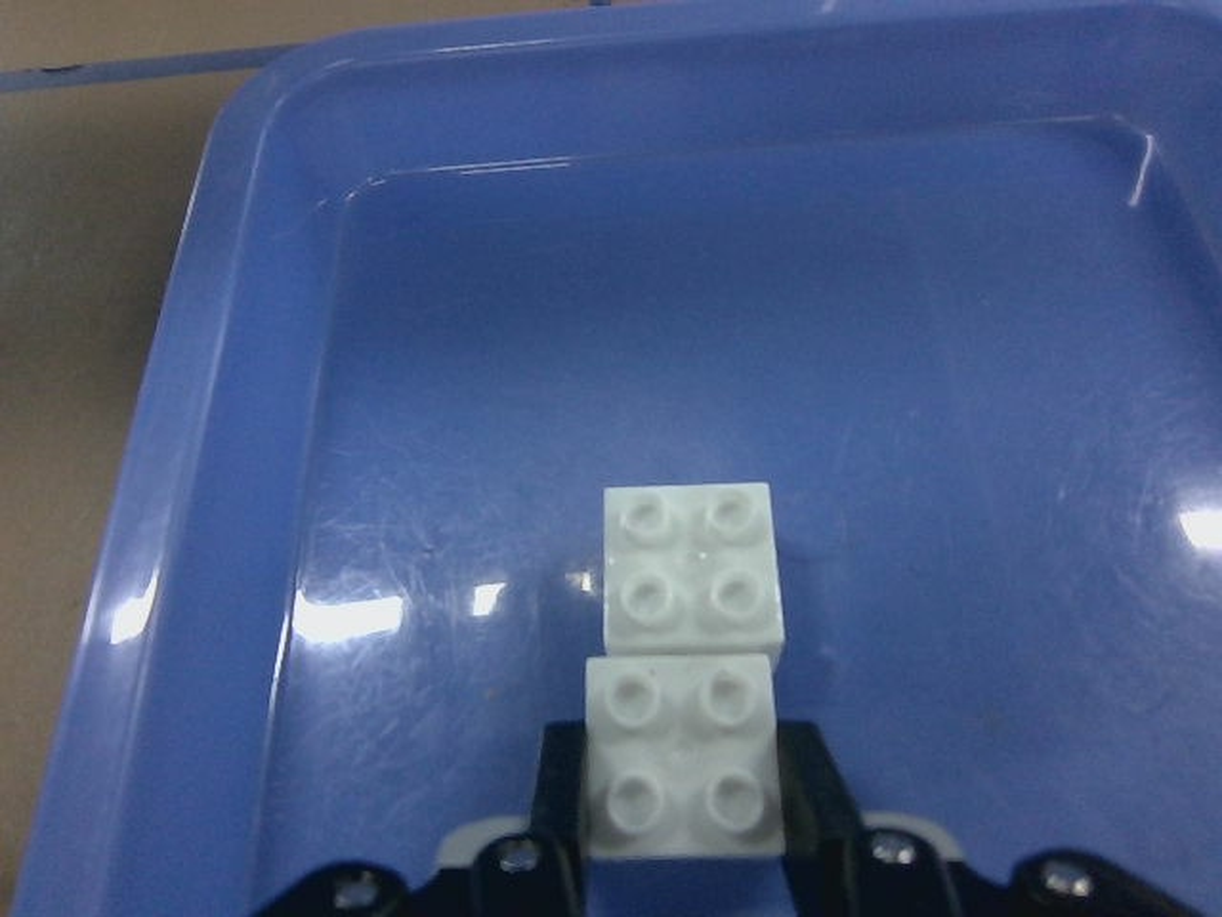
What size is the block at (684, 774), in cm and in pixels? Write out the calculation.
Real size ~ 3.1 cm
Opposite edges: (682, 655), (686, 856)
Size in pixels = sqrt((686 - 682)**2 + (856 - 655)**2) = 201 px
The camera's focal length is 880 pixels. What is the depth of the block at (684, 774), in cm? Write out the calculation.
Depth = focal length * real size / size in pixels = 880 * 3.1 / 201 = 13.6 cm
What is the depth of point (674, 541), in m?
0.163
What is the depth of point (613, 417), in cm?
20.2
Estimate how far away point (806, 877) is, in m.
0.122
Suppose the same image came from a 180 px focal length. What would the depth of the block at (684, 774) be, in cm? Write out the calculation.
Depth = focal length * real size / size in pixels = 180 * 3.1 / 201 = 2.8 cm
